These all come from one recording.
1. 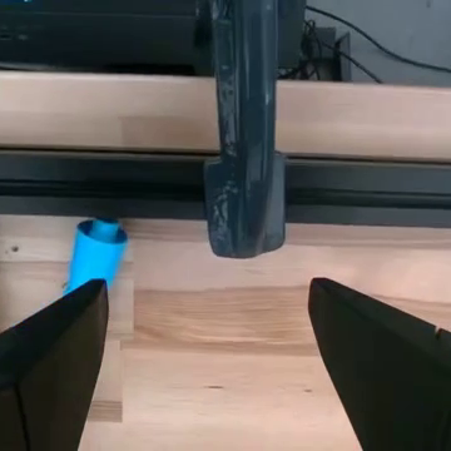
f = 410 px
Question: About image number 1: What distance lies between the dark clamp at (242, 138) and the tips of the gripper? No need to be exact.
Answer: roughly 0.04 m

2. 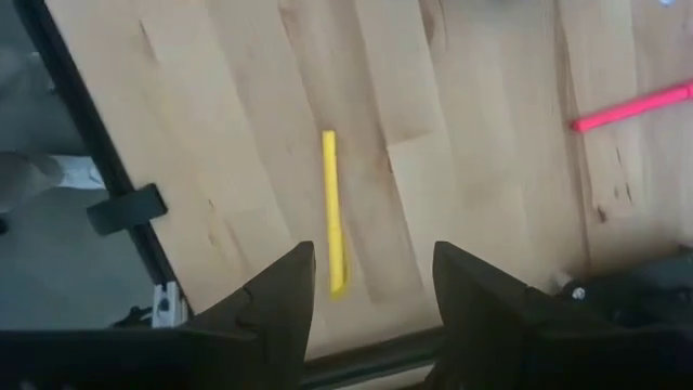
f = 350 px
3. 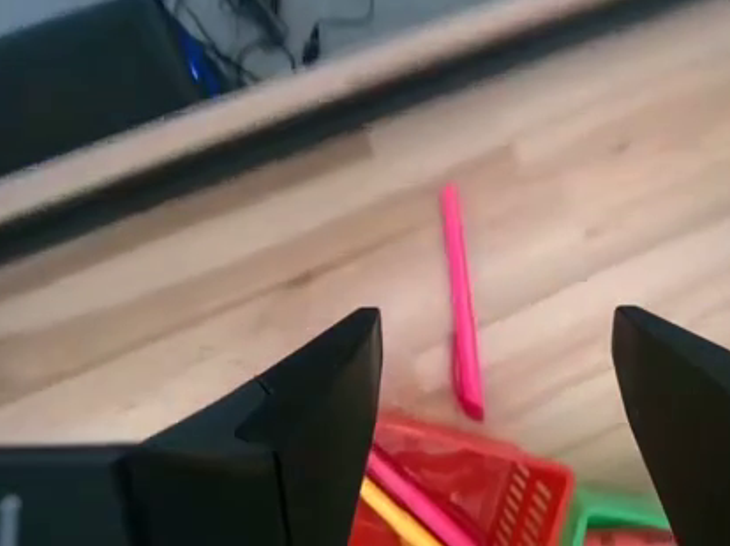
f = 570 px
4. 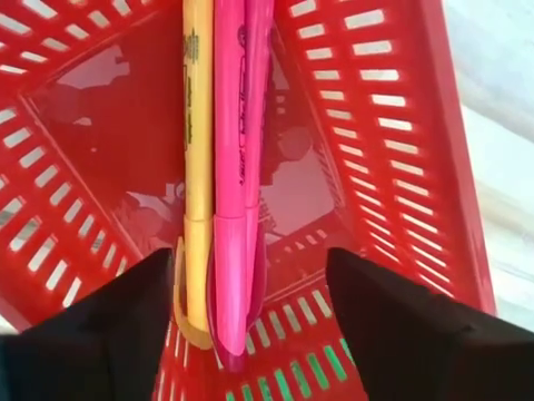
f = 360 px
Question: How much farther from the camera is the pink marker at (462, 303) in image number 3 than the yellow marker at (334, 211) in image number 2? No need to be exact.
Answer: 0.06 m

